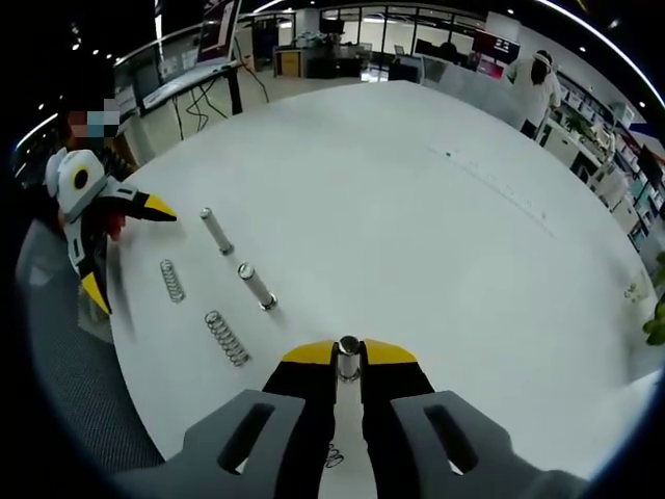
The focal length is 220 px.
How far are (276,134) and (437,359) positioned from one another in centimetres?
44.0

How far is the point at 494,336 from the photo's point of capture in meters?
0.161

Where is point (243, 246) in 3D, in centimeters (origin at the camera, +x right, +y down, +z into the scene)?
(-10.4, 0.0, 22.0)

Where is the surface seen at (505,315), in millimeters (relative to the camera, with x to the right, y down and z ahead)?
(171, 71, 173)

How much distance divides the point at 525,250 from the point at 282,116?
1.795ft

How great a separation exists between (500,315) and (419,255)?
0.111 m

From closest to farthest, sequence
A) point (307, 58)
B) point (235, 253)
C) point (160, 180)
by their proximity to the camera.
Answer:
1. point (235, 253)
2. point (160, 180)
3. point (307, 58)

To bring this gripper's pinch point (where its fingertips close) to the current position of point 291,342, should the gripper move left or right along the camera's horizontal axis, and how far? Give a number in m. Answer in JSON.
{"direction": "left", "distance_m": 0.044}

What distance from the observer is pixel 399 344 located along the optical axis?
16.3cm

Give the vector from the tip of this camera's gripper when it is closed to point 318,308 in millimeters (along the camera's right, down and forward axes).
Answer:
(-23, -9, 58)

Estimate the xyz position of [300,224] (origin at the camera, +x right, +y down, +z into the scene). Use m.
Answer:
(-0.044, -0.025, 0.241)

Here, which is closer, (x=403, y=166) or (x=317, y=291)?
(x=317, y=291)

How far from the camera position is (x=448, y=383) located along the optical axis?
0.140 m

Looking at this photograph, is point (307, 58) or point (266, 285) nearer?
point (266, 285)

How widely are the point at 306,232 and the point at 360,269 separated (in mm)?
72

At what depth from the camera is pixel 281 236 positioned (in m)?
0.230

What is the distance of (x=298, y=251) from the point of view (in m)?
0.219

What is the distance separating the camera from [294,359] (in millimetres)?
87

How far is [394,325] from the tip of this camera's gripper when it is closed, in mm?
64

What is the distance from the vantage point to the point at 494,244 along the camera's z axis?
0.229 m

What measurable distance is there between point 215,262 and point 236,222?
57 millimetres

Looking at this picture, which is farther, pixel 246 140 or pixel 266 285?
pixel 246 140

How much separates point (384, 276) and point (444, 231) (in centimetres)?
9.9

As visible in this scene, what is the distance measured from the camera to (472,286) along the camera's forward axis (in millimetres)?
195

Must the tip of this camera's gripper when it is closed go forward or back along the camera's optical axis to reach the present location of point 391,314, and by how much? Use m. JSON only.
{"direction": "forward", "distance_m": 0.054}

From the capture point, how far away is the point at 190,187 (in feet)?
0.947

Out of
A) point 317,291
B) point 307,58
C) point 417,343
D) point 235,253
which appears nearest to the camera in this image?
point 417,343
